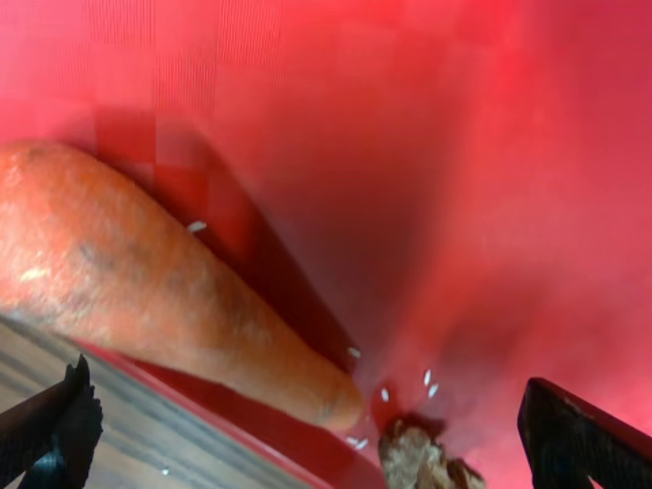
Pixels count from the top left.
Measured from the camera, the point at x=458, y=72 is 0.106m away.
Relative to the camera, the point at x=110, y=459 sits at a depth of 0.167m.
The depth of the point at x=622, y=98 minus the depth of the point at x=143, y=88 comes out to 0.024m.
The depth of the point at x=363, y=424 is 0.179m.
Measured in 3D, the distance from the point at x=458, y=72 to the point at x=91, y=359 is 0.135m.
